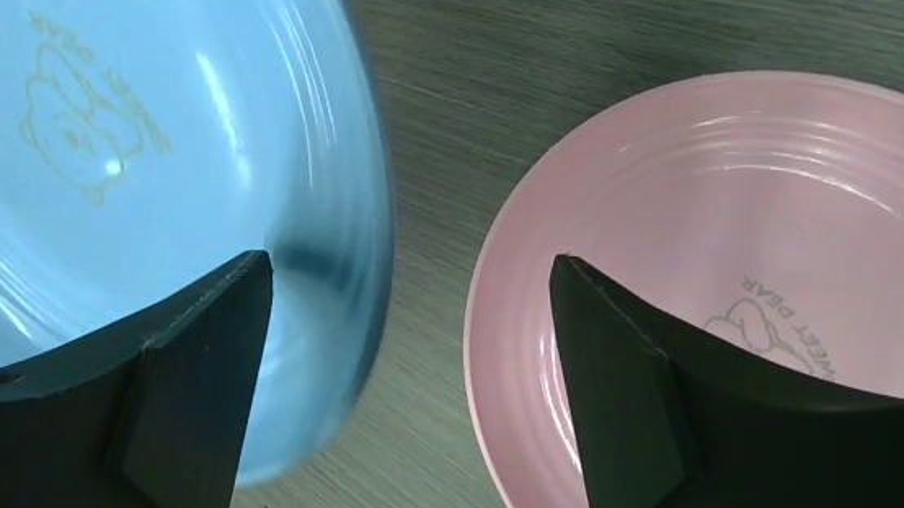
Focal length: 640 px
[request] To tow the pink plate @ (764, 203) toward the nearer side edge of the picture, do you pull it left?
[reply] no
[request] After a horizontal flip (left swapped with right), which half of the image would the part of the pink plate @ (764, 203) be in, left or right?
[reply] left
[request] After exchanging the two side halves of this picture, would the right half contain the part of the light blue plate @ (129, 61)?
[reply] yes
